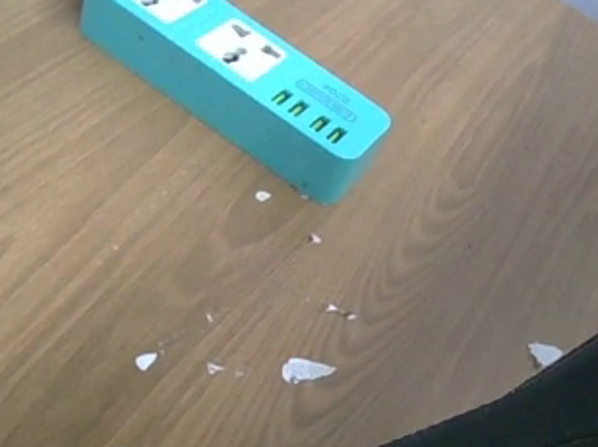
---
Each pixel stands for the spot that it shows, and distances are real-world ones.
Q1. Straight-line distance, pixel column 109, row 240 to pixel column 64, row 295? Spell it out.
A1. Three centimetres

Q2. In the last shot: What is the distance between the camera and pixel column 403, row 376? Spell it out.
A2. Thirty-one centimetres

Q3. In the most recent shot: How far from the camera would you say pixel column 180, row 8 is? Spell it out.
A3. Thirty-eight centimetres

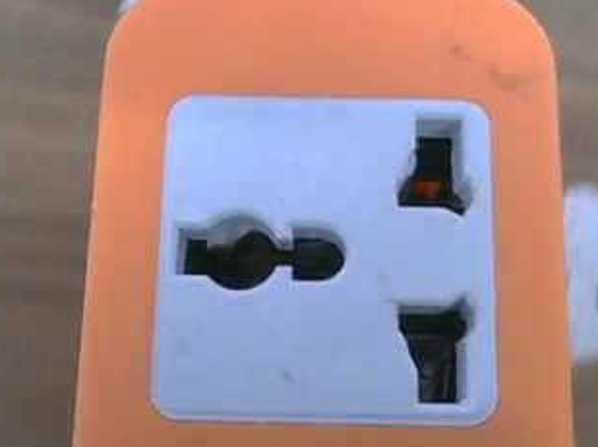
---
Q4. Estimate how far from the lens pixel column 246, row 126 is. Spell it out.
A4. Eight centimetres

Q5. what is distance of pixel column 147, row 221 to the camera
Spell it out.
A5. Eight centimetres

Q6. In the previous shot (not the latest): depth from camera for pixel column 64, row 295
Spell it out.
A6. Twenty-nine centimetres

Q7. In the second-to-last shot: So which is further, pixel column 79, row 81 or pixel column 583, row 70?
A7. Pixel column 583, row 70

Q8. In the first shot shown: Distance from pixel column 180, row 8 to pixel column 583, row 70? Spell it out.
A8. Thirty centimetres

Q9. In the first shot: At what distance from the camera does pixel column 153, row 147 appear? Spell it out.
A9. Thirty-five centimetres

